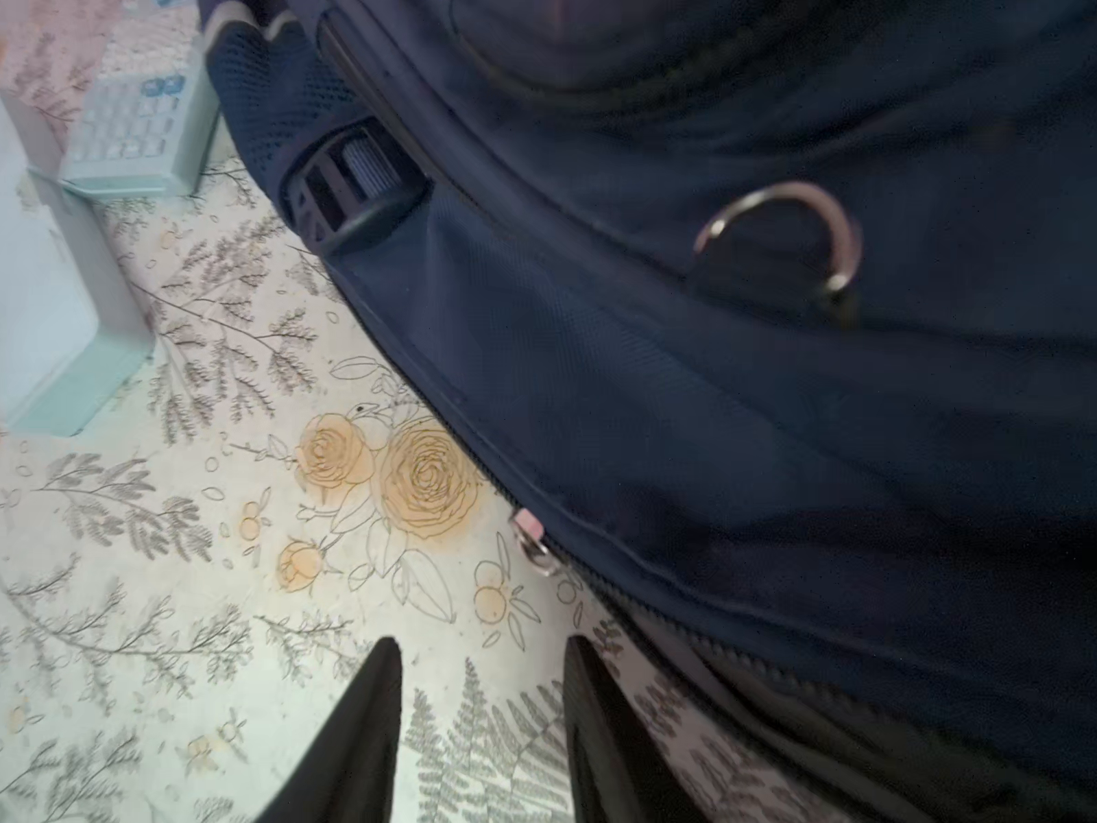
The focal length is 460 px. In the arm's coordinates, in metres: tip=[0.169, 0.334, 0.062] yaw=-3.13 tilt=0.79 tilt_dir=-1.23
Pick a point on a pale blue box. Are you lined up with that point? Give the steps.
Pale blue box: pixel (38, 286)
Going straight down, the gripper lands at: (528, 623)
Offset right in the image ~ -0.210 m
Offset up in the image ~ 0.124 m
Image right, in the arm's axes = (cos(yaw), sin(yaw)) = (cos(-3.13), sin(-3.13)) = (-1.000, -0.012)
Image up, in the arm's axes = (-sin(yaw), cos(yaw)) = (0.012, -1.000)
Move = offset right * image right + offset up * image up = -0.210 * (-1.000, -0.012) + 0.124 * (0.012, -1.000) = (0.211, -0.121) m
Goal = tip + move = (0.169, 0.334) + (0.211, -0.121) = (0.380, 0.213) m
Length of the move = sqrt(0.211**2 + (-0.121)**2) = 0.243 m
Lined up (within 0.02 m)? 0.243 >= 0.02, so no
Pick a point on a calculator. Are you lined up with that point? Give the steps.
Calculator: pixel (138, 135)
Going straight down, the gripper lands at: (528, 623)
Offset right in the image ~ -0.175 m
Offset up in the image ~ 0.196 m
Image right, in the arm's axes = (cos(yaw), sin(yaw)) = (cos(-3.13), sin(-3.13)) = (-1.000, -0.012)
Image up, in the arm's axes = (-sin(yaw), cos(yaw)) = (0.012, -1.000)
Move = offset right * image right + offset up * image up = -0.175 * (-1.000, -0.012) + 0.196 * (0.012, -1.000) = (0.177, -0.194) m
Goal = tip + move = (0.169, 0.334) + (0.177, -0.194) = (0.346, 0.140) m
Length of the move = sqrt(0.177**2 + (-0.194)**2) = 0.263 m
Lined up (within 0.02 m)? 0.263 >= 0.02, so no
